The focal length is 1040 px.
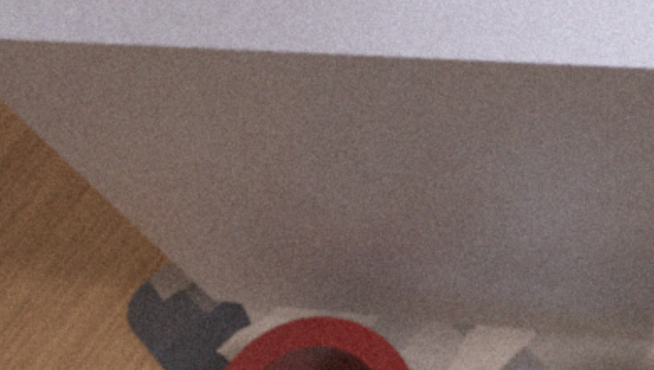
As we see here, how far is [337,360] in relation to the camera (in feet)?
1.749

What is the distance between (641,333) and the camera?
1.670 ft

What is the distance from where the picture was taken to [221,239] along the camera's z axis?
489mm

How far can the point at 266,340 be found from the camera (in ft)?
1.700

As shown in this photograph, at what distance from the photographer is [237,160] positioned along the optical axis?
1.308 feet

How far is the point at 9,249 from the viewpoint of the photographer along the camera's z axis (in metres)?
0.636
